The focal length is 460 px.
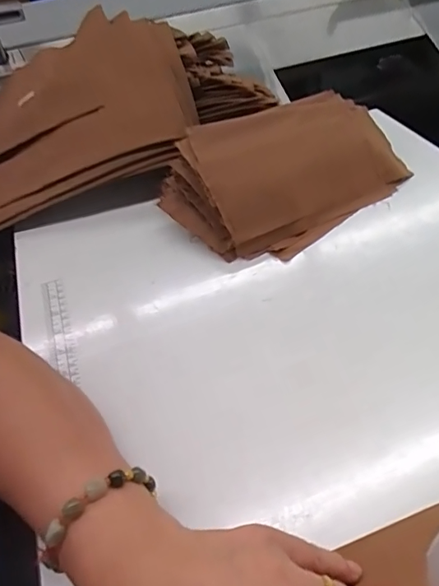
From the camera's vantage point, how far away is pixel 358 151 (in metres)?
0.52

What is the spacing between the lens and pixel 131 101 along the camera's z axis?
55.9 centimetres

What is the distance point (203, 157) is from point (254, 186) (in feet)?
0.21

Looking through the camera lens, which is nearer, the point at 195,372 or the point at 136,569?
the point at 136,569

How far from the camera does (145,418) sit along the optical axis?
1.768ft

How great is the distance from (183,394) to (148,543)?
29.6 centimetres

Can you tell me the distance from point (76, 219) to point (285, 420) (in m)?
0.34

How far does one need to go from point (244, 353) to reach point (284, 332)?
5.2cm

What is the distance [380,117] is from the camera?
2.128 feet

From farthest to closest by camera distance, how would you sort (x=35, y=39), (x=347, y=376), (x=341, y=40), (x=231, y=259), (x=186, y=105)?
(x=341, y=40)
(x=35, y=39)
(x=186, y=105)
(x=347, y=376)
(x=231, y=259)

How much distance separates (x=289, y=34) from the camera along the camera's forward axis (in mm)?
976

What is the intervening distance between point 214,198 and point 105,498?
0.982ft

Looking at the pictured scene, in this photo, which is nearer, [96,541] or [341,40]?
[96,541]

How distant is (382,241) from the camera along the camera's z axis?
0.51 metres

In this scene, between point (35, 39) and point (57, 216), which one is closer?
point (57, 216)

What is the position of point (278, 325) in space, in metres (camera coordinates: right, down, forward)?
(0.065, 0.036, 0.509)

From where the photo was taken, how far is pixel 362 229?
19.99 inches

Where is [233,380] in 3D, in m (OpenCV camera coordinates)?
(0.017, 0.101, 0.533)

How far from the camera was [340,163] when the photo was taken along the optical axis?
1.694ft

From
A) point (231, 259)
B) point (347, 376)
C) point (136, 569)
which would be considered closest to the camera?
point (136, 569)

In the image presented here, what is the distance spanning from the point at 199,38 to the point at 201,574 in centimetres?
59.7

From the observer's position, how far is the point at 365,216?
515 mm

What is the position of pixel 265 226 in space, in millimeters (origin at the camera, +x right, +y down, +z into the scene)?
(48, -68, 474)
